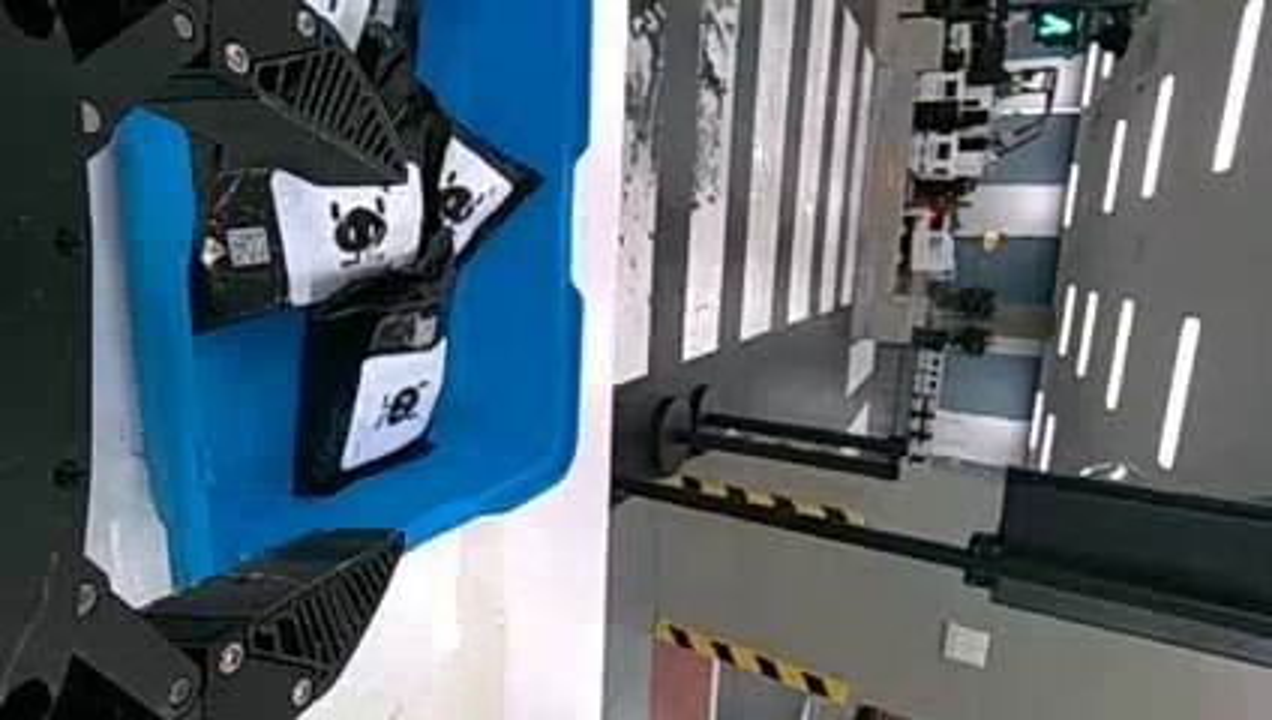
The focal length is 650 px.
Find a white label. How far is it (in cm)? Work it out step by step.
Position in the image: (346, 226)
Edges: (284, 239), (418, 230)
Span in pixels = sqrt((418 - 284)^2 + (239 - 230)^2) = 134 px
True span: about 6.1 cm
Depth = focal length * true span / span in pixels = 650 * 6.1 / 134 = 29.6 cm
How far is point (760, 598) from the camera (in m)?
2.498
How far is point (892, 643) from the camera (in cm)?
228.5
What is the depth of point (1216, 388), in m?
4.499
